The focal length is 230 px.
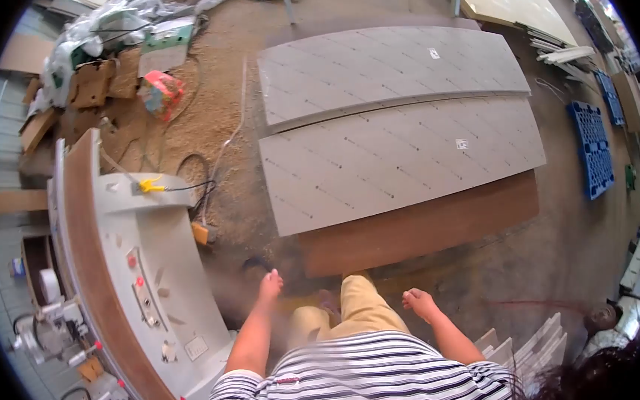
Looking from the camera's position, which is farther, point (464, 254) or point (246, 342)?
point (464, 254)

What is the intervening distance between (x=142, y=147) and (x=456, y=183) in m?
1.86

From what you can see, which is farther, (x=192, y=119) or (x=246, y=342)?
(x=192, y=119)

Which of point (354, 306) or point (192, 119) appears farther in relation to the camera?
point (192, 119)

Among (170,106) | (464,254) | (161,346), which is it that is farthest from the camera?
(170,106)

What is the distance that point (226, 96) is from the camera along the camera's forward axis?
47.98 inches

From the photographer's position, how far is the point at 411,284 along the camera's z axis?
1.22 metres

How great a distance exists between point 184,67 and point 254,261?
144.5 cm

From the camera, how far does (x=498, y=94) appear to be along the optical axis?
0.73m

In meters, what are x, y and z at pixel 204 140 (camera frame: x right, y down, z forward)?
(-0.717, -0.369, 1.255)

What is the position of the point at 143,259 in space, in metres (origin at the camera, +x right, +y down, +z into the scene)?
(-0.748, 0.252, 0.735)

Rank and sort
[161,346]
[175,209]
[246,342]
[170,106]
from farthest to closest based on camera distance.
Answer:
[170,106] > [175,209] > [161,346] > [246,342]

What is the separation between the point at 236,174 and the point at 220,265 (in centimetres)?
54.9

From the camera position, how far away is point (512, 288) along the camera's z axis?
3.409ft

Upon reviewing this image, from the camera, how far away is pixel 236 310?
1.18 meters

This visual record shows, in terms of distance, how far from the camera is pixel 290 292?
1213 millimetres

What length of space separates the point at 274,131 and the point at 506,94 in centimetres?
110.4

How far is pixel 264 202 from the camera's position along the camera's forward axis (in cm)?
123.2

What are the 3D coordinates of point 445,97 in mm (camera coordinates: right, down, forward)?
(514, -420, 767)

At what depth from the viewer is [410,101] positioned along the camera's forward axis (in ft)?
2.54

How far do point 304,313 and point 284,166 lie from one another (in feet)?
1.77

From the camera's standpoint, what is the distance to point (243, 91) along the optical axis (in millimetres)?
1213

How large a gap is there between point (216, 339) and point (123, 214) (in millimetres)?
854
